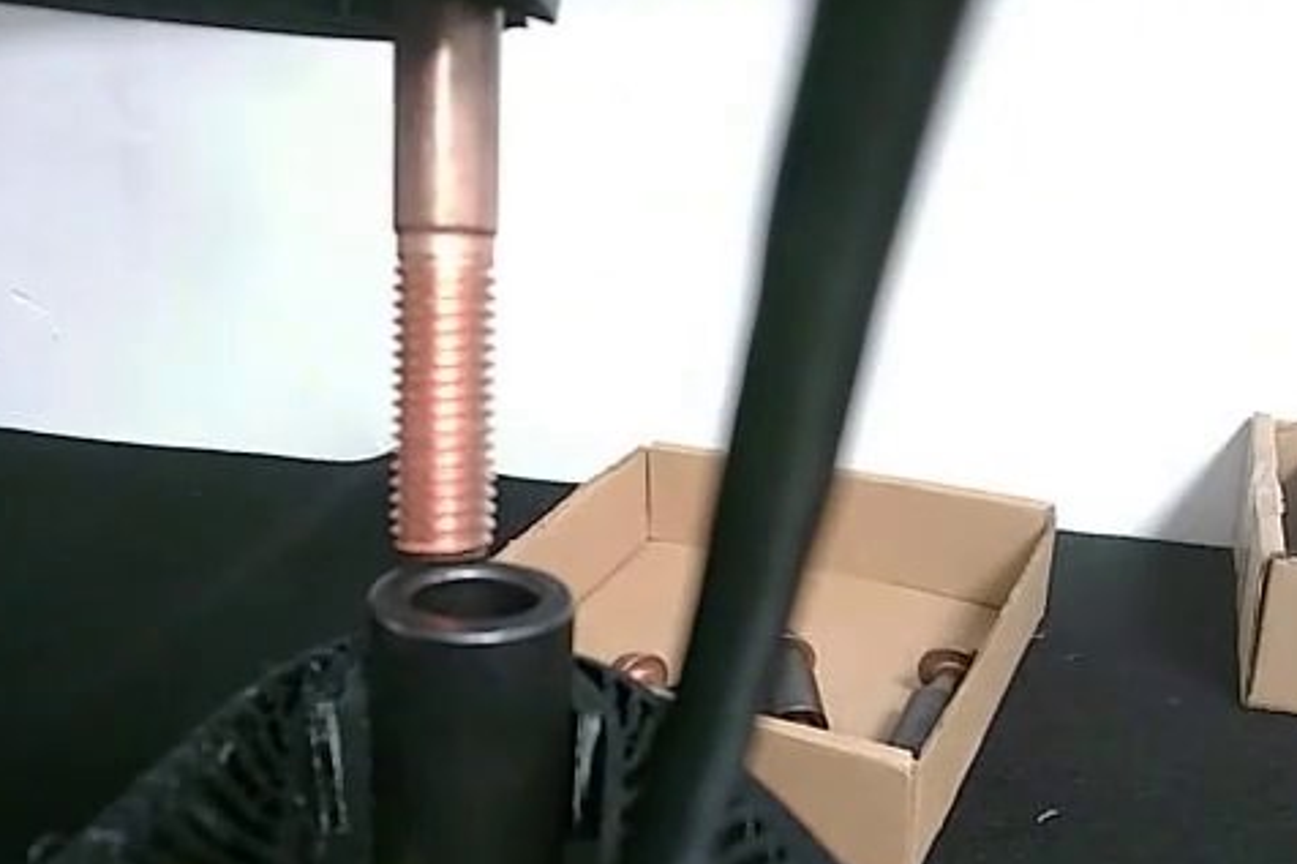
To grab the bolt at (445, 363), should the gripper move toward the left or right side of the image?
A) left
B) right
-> A
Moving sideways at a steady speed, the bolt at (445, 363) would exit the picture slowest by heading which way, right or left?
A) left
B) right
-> B
